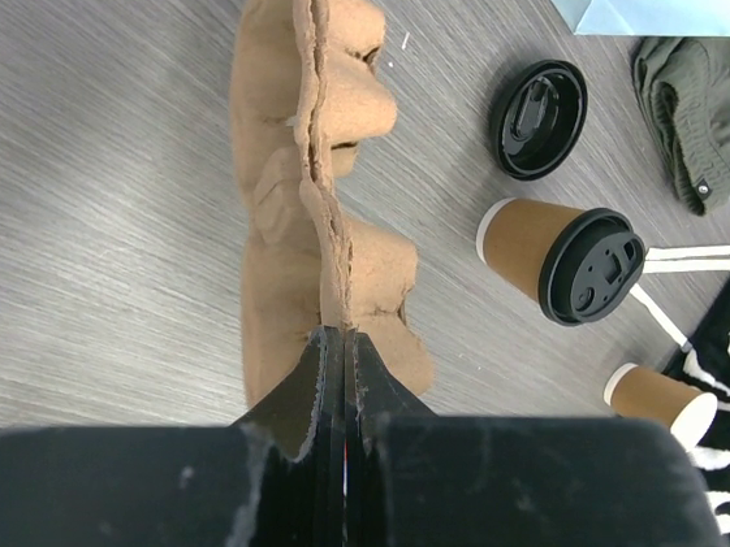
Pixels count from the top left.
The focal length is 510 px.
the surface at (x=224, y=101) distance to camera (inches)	11
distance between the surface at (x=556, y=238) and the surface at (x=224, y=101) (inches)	9
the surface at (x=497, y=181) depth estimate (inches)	16
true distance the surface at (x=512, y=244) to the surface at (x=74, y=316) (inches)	12
